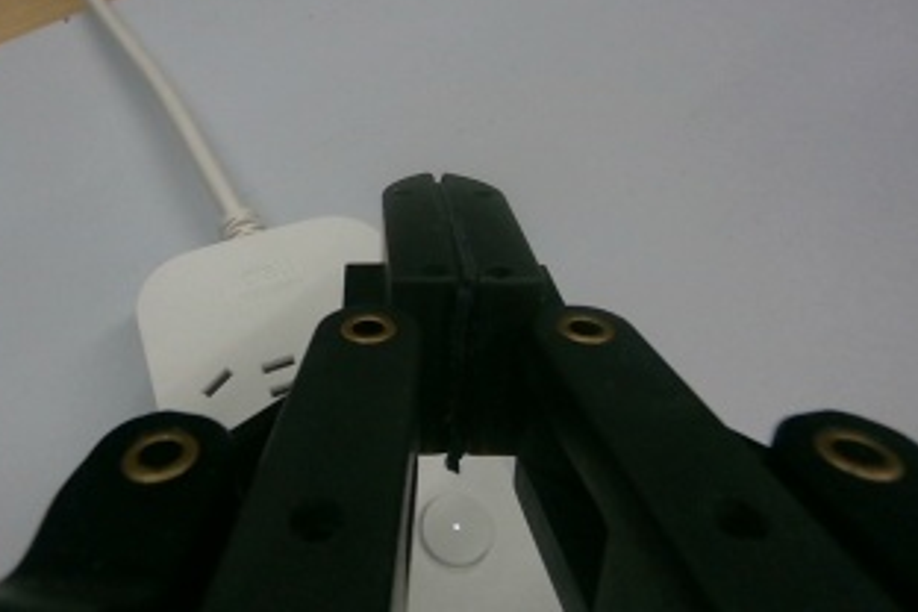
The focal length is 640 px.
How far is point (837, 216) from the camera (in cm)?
23.8
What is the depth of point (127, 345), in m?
0.19
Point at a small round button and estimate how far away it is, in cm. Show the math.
Position in the image: (460, 531)
Edges: (436, 557), (478, 500)
Apparent span = √((478 - 436)² + (557 - 500)²) = 71 px
Actual span ≈ 1.4 cm
Distance from the camera = focal length · actual span / apparent span = 640 · 1.4 / 71 = 12.6 cm
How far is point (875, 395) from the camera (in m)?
0.19
